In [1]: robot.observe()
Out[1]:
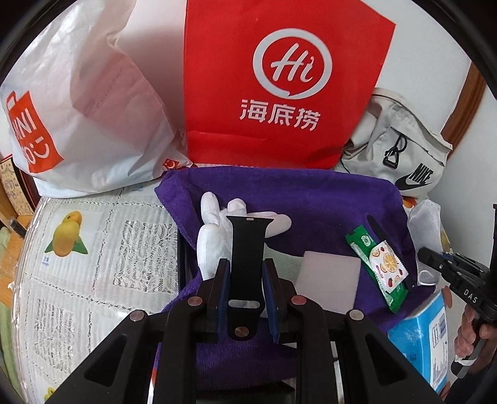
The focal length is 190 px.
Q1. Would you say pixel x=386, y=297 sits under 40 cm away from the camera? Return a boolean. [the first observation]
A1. true

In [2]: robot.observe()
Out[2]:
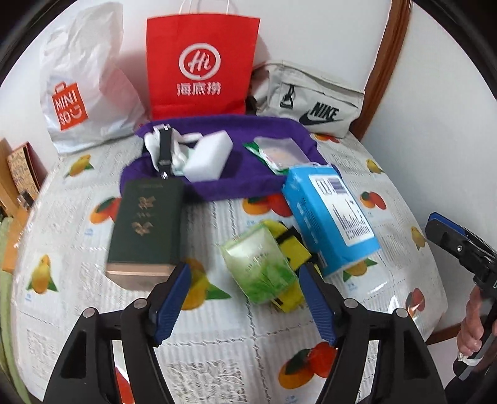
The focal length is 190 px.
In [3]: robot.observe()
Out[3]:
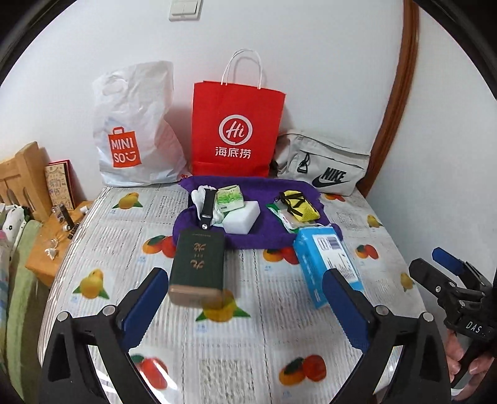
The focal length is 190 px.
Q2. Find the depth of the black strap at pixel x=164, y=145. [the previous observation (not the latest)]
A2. about 27.3 cm

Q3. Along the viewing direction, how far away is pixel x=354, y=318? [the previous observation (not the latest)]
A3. about 6.1 cm

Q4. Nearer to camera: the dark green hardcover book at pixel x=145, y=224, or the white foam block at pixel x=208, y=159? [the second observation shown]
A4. the dark green hardcover book

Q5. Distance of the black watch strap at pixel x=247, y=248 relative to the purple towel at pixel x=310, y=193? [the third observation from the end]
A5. about 15.6 cm

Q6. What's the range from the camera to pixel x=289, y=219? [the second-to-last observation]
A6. about 28.3 cm

